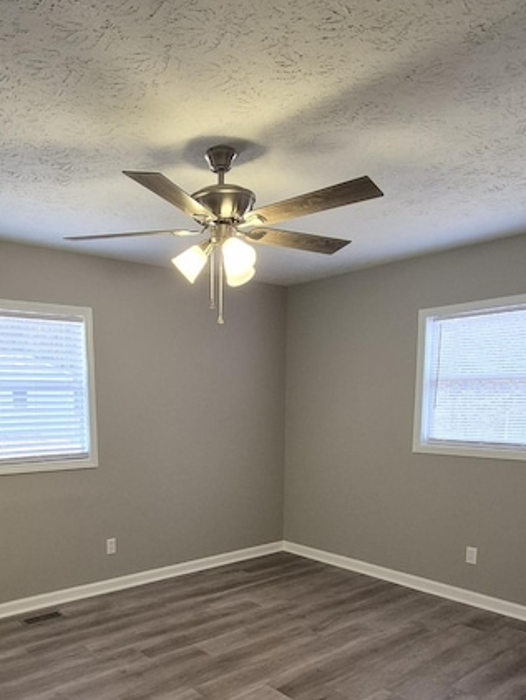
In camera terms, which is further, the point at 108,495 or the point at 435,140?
the point at 108,495

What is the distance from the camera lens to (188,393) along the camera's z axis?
467cm

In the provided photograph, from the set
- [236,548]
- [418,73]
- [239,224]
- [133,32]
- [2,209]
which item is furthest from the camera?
[236,548]

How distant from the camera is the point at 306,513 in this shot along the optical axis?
5133 mm

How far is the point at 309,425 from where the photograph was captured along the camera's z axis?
5.23 metres

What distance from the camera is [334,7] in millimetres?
1836

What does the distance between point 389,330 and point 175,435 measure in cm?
198

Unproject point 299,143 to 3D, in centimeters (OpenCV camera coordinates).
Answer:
(13, -83, 267)

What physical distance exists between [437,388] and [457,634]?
1.87 m

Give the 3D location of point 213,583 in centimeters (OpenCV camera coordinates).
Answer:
(-42, 198, 417)

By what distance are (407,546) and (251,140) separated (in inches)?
130

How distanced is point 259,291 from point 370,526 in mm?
2387

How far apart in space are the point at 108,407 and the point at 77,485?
2.17ft

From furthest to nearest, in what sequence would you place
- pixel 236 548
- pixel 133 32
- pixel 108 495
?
pixel 236 548, pixel 108 495, pixel 133 32

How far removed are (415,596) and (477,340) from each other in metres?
1.98

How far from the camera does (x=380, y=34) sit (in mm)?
1972

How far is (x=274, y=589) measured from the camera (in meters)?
4.05

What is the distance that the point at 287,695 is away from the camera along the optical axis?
2.44 m

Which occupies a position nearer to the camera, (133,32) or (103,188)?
(133,32)

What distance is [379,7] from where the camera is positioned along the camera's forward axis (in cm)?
185

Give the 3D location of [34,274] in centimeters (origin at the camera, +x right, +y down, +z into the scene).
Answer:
(-164, -48, 387)

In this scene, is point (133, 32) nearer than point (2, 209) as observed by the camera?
Yes

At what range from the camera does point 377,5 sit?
184cm
